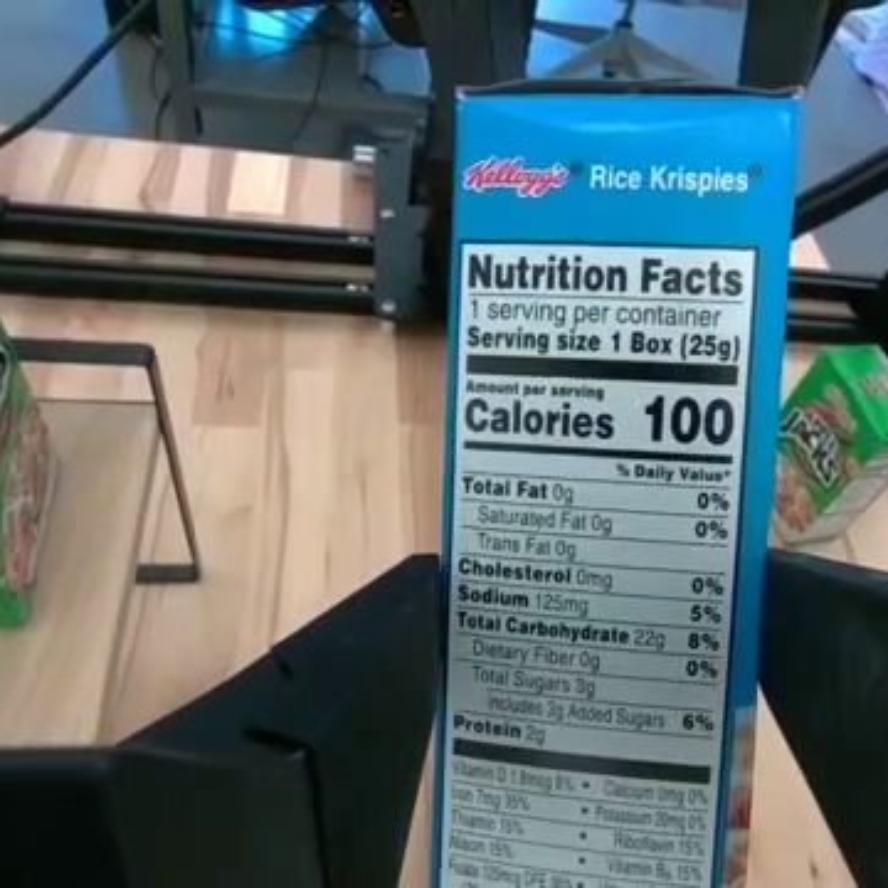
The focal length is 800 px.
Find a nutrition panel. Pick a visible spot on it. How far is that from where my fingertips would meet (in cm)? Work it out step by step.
Where the fingertips would meet: pixel (593, 591), depth ≈ 11.0 cm
Nutrition panel: pixel (464, 743), depth ≈ 10.6 cm
Ahead = object depth - fingertip depth = 10.6 - 11.0 = -0.4 cm
Right of the fingertips ≈ -1.7 cm
Down from the fingertips ≈ 2.0 cm
Straight-line distance = sqrt(ahead^2 + right^2 + down^2) = sqrt((-0.4)^2 + (-1.7)^2 + 2.0^2) = 2.7 cm
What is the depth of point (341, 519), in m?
0.486
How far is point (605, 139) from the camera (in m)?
0.095
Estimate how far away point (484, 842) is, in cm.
10.8
